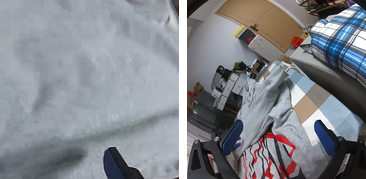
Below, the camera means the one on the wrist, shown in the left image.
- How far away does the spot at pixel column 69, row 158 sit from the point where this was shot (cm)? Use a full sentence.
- The depth of the spot at pixel column 69, row 158 is 12.4 cm.
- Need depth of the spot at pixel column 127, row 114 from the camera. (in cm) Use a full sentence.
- From the lens, the spot at pixel column 127, row 114 is about 17.2 cm away.
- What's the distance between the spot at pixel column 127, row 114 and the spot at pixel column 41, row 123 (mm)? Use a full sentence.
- The distance separating the spot at pixel column 127, row 114 and the spot at pixel column 41, row 123 is roughly 85 mm.
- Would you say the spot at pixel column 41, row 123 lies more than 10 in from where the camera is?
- no
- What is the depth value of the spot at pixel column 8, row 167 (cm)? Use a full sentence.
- Seen from the camera, the spot at pixel column 8, row 167 lies at a depth of 10.3 cm.
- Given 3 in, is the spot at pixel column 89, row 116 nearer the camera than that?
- no
